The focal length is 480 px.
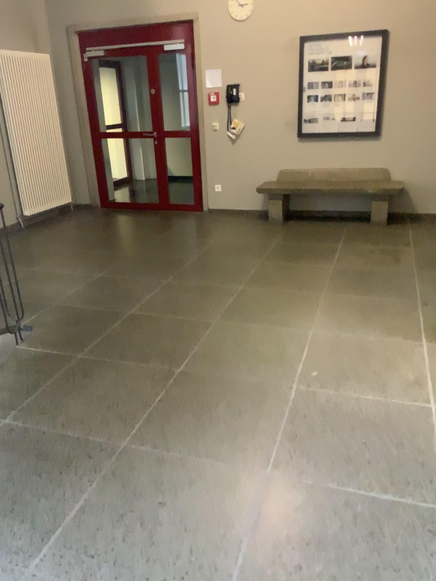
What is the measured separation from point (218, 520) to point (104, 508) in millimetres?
457

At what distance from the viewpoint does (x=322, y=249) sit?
4852 millimetres

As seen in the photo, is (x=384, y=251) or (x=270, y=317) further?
(x=384, y=251)

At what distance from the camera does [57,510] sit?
74.6 inches

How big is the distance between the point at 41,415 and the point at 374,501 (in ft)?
5.45

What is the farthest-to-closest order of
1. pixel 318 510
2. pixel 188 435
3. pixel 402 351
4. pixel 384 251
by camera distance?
pixel 384 251, pixel 402 351, pixel 188 435, pixel 318 510

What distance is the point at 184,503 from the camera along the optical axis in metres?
1.90

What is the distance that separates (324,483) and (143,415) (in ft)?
3.17

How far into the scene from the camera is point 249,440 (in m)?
2.23

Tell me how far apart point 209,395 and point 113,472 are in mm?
689

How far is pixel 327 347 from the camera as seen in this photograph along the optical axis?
3.02m

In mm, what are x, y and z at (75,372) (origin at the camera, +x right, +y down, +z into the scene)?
(-852, 529, 2873)

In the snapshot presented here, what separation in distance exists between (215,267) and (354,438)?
2496mm

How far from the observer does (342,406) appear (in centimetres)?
245

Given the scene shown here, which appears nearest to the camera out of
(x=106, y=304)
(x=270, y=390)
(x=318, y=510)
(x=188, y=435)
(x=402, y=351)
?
(x=318, y=510)

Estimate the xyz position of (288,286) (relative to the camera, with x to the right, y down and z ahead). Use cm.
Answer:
(59, 2, 398)

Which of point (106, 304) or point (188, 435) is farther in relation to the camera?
point (106, 304)

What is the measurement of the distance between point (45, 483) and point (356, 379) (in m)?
1.67

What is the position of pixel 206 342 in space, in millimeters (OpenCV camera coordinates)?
(-68, 385, 3146)

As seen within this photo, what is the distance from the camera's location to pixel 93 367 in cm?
292

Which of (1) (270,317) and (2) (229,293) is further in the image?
(2) (229,293)

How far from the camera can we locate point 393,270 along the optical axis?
13.9ft

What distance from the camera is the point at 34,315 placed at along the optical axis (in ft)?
11.9
